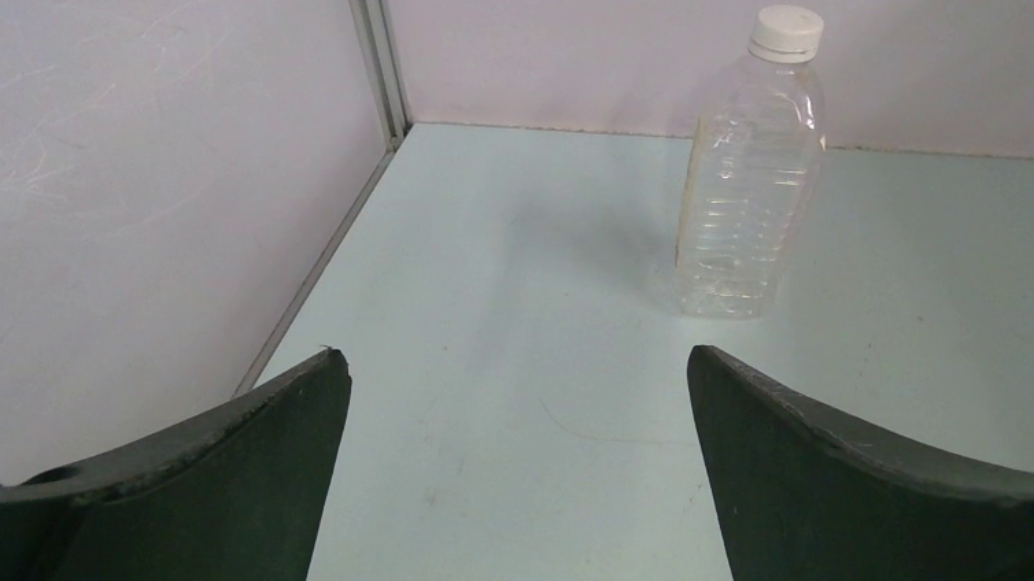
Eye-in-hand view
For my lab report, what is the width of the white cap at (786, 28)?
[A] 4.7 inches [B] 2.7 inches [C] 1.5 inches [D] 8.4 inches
[C] 1.5 inches
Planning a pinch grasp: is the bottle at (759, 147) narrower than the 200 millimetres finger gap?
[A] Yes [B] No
[A] Yes
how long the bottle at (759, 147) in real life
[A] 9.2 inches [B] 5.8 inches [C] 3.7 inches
[A] 9.2 inches
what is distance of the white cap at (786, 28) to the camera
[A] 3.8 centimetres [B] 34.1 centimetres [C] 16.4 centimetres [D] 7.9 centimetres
[B] 34.1 centimetres
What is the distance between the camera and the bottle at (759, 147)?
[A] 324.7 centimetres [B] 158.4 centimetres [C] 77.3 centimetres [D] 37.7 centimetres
[D] 37.7 centimetres
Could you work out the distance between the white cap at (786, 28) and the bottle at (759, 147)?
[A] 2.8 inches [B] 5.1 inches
[A] 2.8 inches
